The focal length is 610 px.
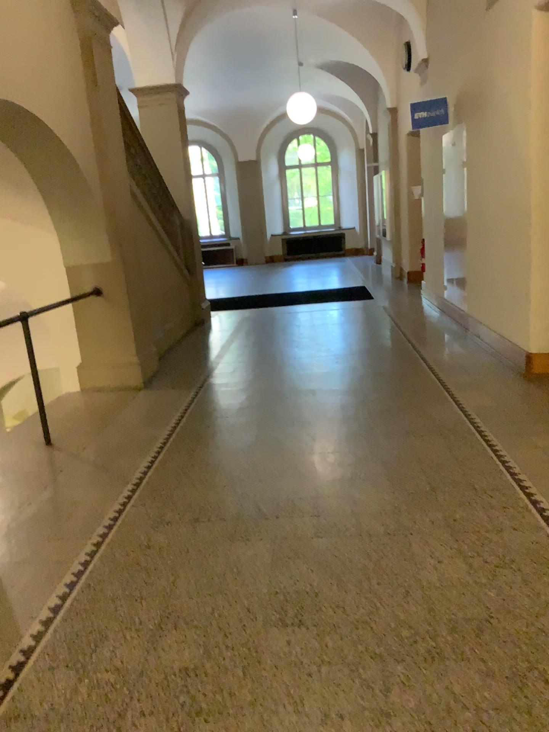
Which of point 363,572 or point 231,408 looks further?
point 231,408

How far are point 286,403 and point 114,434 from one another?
4.28 ft

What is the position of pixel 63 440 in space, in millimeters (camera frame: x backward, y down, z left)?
(-4387, 592, 1512)

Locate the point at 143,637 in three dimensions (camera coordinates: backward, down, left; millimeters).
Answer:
(-2209, 1012, 471)

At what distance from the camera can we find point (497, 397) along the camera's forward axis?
4375mm

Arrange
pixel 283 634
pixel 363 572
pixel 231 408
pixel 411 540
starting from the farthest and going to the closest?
pixel 231 408
pixel 411 540
pixel 363 572
pixel 283 634

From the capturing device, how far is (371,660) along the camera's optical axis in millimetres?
2004

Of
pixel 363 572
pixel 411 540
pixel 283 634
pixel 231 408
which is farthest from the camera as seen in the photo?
pixel 231 408

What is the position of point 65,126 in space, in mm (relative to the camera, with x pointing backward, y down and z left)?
(-4703, -1789, 1599)

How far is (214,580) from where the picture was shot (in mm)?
2529

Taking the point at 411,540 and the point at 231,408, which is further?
the point at 231,408

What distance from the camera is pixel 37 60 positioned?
417cm

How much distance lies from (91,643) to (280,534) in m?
0.97

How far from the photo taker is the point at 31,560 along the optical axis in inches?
110

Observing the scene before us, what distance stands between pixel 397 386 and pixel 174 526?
2.46 metres

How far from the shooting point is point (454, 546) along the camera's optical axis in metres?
2.61

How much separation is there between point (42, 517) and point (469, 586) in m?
2.16

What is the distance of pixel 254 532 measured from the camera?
114 inches

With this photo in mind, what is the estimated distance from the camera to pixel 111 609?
238cm

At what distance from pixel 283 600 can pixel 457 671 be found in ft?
2.29

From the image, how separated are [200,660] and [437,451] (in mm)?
2009

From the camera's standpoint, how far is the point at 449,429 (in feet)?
12.9
